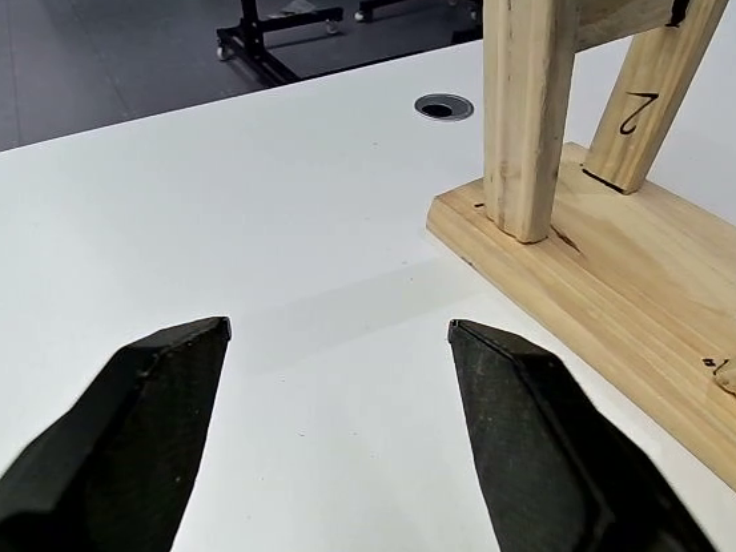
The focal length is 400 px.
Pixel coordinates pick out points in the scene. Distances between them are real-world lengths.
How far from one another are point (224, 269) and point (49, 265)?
0.12 m

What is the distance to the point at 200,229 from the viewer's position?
0.29 meters

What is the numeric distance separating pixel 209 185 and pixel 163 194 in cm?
3.6

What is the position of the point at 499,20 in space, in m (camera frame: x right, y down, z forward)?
(0.058, -0.112, 0.187)

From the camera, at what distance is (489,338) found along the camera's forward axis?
83mm

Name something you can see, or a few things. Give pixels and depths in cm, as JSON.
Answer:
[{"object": "board", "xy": [615, 256], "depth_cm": 24.2}]

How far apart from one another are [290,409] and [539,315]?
0.489ft

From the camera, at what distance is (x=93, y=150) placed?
0.35 m

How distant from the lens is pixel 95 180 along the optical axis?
1.059 feet

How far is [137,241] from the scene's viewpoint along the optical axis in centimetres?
27.6

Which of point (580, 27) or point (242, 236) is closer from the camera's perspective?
point (580, 27)

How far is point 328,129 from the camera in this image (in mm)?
388

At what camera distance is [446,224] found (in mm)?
277

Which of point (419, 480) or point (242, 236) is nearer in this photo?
point (419, 480)

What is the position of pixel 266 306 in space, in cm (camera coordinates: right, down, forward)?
(-6.1, 1.9, 23.9)

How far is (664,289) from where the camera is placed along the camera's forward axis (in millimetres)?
225

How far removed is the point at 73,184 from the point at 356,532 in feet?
1.09

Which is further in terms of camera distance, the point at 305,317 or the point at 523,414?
the point at 305,317
